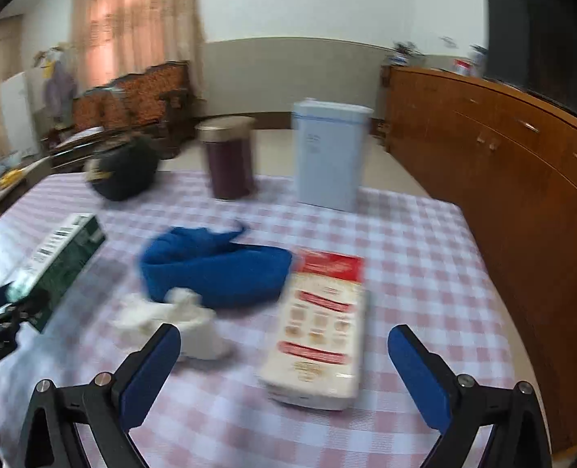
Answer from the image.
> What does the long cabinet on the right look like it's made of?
It looks like it's made of brown wood.
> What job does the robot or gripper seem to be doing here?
Picking up tabletop items
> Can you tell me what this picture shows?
A gripper's dark fingers reach over a table with a checked cloth, where a red and white box, a crumpled white item, a blue cloth and a few containers sit in a room with a wooden cabinet.
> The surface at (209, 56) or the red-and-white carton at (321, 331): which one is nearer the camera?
red-and-white carton at (321, 331)
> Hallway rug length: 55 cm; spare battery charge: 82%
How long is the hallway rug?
55 cm
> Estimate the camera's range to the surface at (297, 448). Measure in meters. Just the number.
0.103
